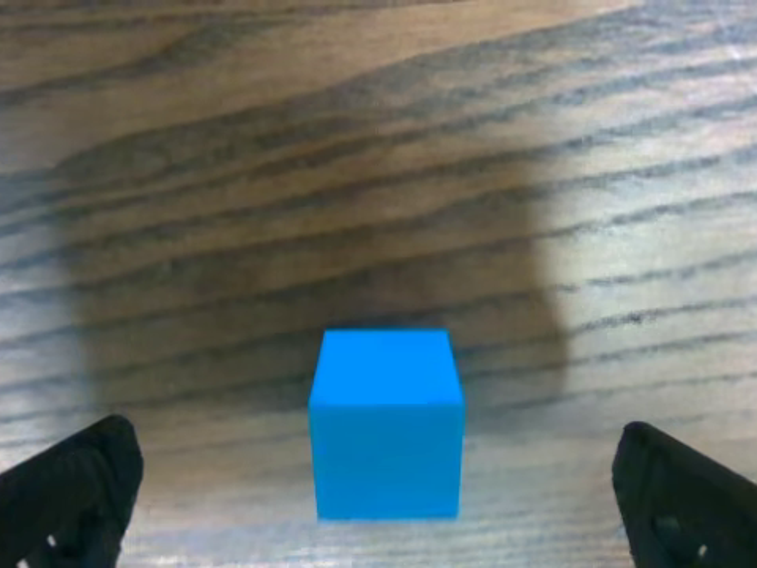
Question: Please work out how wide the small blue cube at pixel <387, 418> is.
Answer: Approx. 25 millimetres.

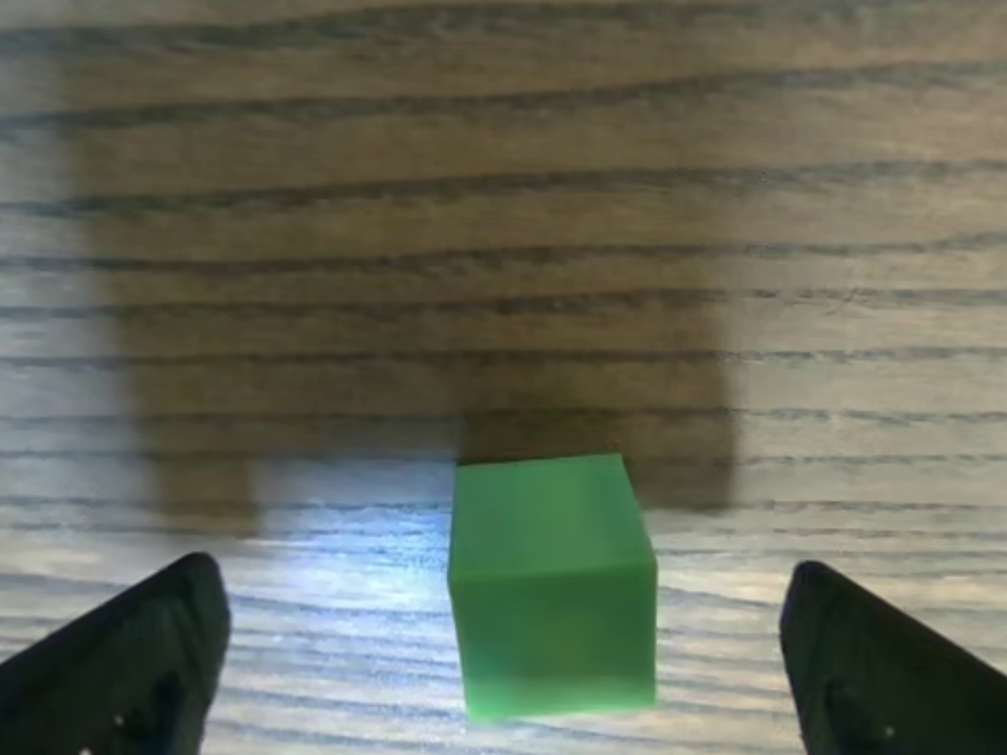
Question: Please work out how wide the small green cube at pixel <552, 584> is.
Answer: Approx. 27 millimetres.

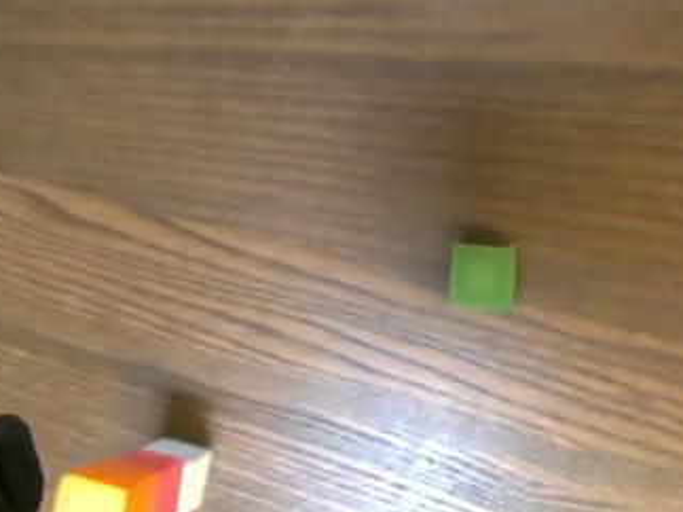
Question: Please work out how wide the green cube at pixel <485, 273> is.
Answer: Approx. 27 millimetres.

